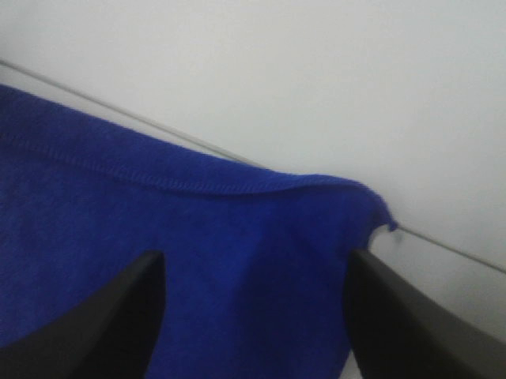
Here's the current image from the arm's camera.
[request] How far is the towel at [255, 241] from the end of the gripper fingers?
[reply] 6.6 cm
